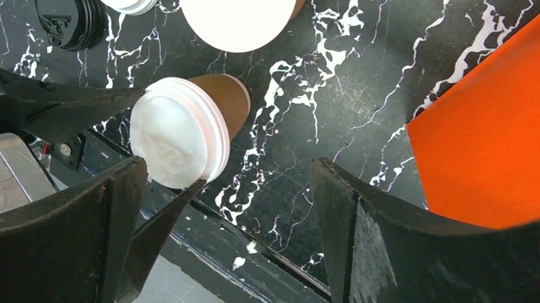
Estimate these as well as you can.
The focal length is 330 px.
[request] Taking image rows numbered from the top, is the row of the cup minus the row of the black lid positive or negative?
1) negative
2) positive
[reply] 2
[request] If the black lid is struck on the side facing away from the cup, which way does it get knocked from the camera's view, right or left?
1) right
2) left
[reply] 1
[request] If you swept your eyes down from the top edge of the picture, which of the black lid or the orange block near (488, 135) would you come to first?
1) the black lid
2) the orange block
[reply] 1
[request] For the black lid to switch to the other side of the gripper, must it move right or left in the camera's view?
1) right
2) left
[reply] 1
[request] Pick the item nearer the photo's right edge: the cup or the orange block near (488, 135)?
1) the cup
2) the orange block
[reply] 2
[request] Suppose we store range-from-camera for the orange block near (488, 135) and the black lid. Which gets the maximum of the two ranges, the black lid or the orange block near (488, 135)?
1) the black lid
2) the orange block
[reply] 1
